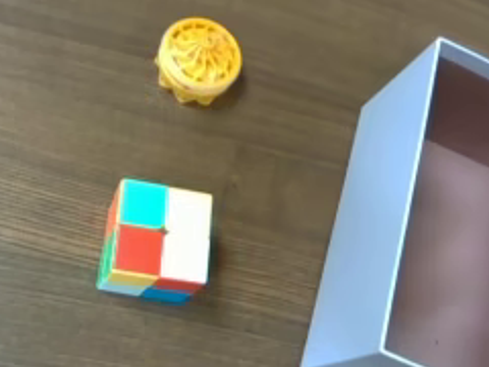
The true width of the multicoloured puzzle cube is 53 millimetres.
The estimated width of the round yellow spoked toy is 52 millimetres.
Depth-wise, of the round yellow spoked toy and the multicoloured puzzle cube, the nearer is the multicoloured puzzle cube.
